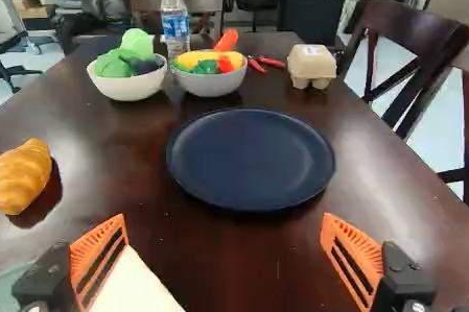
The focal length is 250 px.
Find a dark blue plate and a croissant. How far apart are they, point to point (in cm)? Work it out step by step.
Dark blue plate: pixel (238, 159), depth ≈ 38.1 cm
Croissant: pixel (20, 172), depth ≈ 29.7 cm
Gap in the image plane ≈ 26.8 cm
Depth gap = 38.1 - 29.7 = 8.4 cm
Total distance = √(gap in the image plane² + depth gap²) = √(26.8² + 8.4²) = 28.1 cm
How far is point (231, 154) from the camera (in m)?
0.389
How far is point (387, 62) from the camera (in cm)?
272.7
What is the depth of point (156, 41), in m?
0.905
